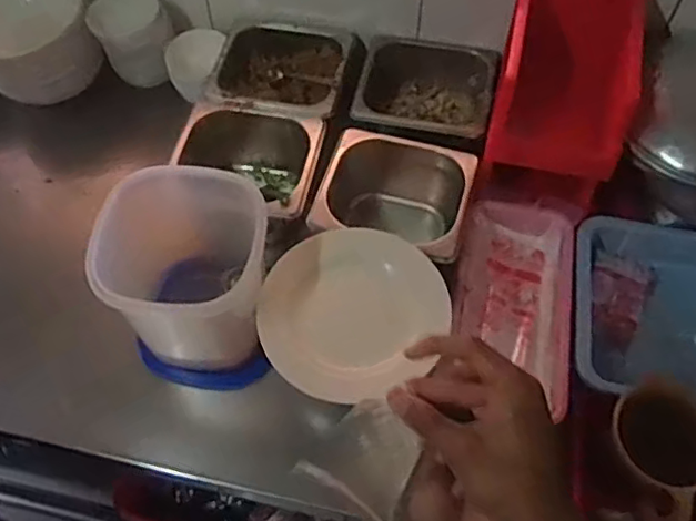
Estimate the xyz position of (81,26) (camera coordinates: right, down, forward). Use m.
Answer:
(-0.367, -0.323, 0.943)

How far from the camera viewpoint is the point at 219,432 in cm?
87.5

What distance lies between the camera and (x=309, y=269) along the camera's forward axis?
2.342ft

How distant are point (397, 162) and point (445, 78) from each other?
24.2cm

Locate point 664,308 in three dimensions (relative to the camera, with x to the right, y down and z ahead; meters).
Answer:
(0.371, 0.057, 0.805)

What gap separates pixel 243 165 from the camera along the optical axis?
0.938 m

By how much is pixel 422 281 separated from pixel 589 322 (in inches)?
7.96

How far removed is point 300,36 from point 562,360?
56.8cm

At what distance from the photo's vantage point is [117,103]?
1174 millimetres

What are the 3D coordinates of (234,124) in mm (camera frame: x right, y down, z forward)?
(-153, -183, 924)

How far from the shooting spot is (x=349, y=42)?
0.922 metres

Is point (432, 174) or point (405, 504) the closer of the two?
point (405, 504)

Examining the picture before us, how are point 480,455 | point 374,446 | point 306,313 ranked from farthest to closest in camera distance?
point 306,313, point 374,446, point 480,455

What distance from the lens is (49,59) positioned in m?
0.944

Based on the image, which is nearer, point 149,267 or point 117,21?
point 149,267

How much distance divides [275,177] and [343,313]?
0.303m

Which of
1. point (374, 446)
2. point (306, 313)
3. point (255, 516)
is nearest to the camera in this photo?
point (374, 446)

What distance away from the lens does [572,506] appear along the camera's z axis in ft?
1.385

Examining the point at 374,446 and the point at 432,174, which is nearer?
the point at 374,446

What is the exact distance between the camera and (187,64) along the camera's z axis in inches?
36.61

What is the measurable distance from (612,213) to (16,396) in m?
0.903

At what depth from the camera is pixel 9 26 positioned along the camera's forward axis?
0.928m

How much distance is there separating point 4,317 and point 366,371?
27.62 inches
